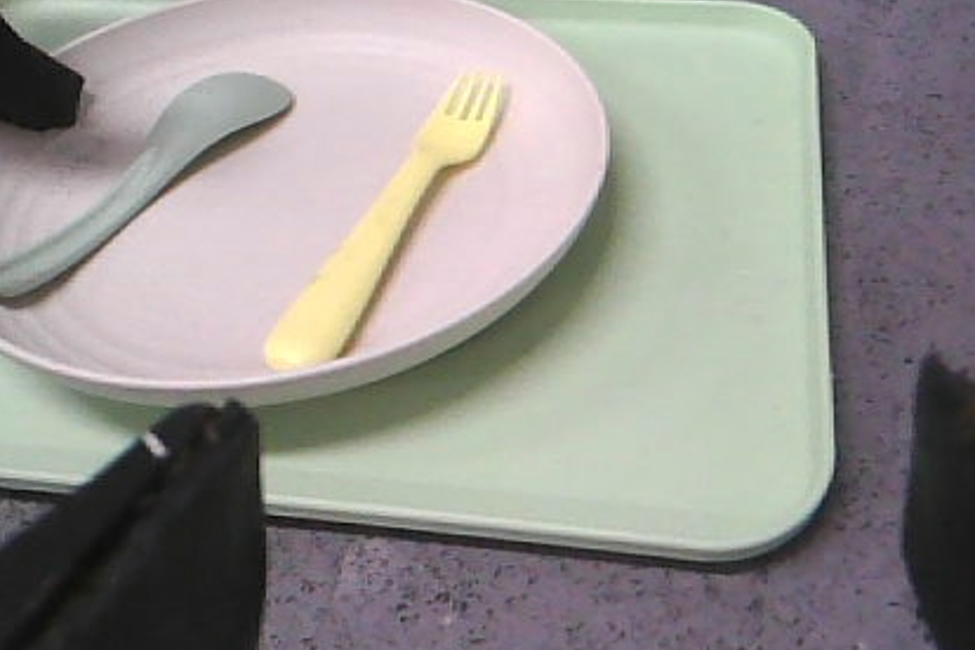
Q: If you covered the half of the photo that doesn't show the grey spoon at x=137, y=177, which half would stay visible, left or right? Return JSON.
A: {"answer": "left"}
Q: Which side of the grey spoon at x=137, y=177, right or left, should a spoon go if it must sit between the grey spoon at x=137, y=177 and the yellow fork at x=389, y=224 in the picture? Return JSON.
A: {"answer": "right"}
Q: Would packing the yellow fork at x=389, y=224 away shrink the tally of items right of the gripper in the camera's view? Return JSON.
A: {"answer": "no"}
